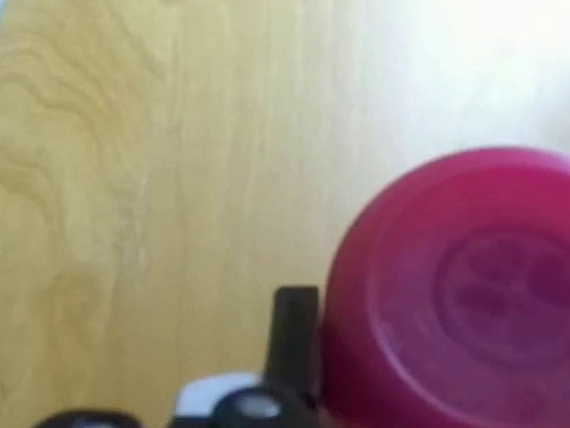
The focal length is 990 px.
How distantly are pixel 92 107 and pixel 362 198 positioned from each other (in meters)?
0.105

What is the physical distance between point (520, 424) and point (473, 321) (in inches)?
0.69

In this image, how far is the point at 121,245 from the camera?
34.8 cm

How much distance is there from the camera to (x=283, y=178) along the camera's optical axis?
1.219 ft

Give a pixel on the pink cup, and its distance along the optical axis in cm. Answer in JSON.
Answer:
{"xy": [512, 308], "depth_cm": 15.1}

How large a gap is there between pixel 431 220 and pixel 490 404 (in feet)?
0.106

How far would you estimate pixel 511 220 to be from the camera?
0.159 meters

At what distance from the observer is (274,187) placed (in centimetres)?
36.9

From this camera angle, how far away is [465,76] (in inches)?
16.04

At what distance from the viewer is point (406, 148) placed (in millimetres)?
387

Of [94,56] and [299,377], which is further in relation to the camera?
[94,56]

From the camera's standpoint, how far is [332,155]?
37.9cm

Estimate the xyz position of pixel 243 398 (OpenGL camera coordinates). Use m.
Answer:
(-0.005, -0.023, -0.122)

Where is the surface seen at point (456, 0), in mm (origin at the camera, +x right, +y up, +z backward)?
(74, 91, -425)

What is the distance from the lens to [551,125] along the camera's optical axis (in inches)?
15.89

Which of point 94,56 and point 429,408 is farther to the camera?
point 94,56

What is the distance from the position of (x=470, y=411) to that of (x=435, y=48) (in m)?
0.289
